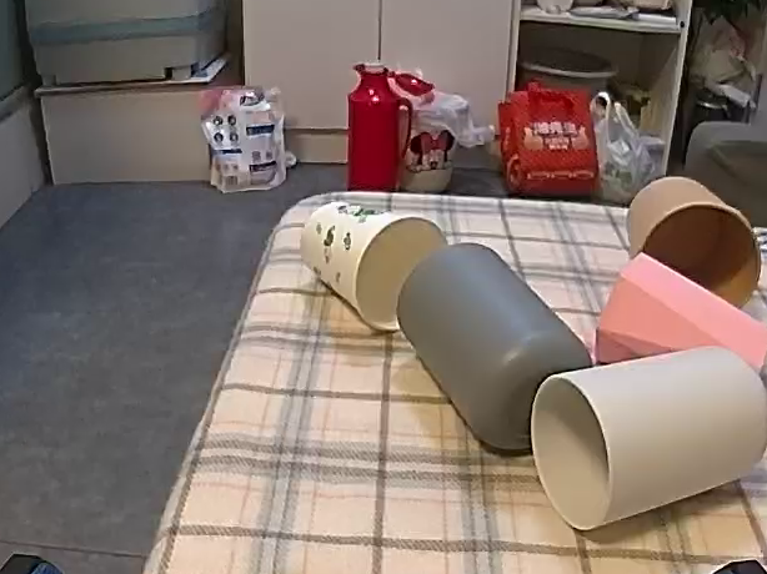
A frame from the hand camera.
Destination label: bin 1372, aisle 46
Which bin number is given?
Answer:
1372
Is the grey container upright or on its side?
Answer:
On its side
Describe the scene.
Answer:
Several cup-shaped containers lie on a plaid cloth in an indoor room. Behind them, a red thermos jug and several bags stand on the grey floor in front of pale cabinets. An open shelf is at the back right.
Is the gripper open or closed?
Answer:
Open
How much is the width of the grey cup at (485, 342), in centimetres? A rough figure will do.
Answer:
7
